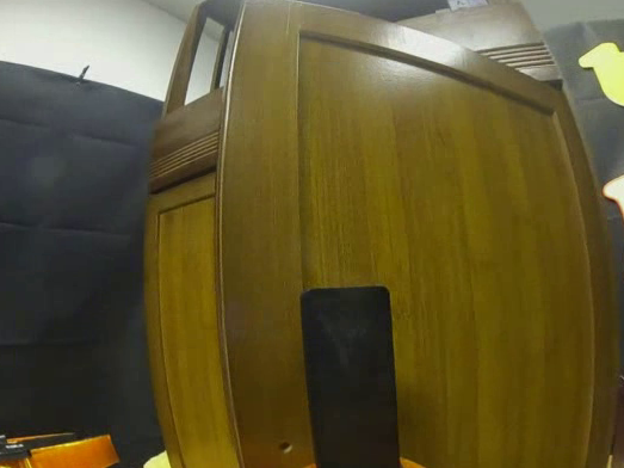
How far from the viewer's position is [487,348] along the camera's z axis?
7.40 inches

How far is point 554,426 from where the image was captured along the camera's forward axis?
7.72 inches

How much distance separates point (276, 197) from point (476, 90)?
17.3 cm

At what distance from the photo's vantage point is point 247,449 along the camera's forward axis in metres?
0.129

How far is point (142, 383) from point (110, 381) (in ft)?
0.382

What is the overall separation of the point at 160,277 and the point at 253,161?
395 millimetres

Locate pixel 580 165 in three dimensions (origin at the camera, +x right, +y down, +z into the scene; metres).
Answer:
(0.212, -0.073, 0.251)

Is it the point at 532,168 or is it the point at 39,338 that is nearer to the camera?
the point at 532,168

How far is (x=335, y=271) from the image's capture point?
0.552 ft

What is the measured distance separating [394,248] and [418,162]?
5.8 centimetres

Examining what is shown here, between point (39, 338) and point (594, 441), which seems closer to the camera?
point (594, 441)

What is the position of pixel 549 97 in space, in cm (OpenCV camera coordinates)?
(19.3, -14.3, 26.2)

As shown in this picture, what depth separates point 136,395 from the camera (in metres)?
1.051

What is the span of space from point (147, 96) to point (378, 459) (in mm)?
1653

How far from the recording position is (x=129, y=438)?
0.971 m

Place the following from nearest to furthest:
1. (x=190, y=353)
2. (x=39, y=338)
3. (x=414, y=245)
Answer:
(x=414, y=245)
(x=190, y=353)
(x=39, y=338)

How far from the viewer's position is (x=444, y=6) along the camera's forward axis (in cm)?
63.5

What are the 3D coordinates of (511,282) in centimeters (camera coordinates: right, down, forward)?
(11.9, 3.0, 20.5)

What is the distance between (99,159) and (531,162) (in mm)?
1331

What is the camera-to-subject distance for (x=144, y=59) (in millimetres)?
1471

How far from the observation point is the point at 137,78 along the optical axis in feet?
4.657

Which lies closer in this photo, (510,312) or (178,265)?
(510,312)

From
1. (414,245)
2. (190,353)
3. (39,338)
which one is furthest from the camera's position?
(39,338)
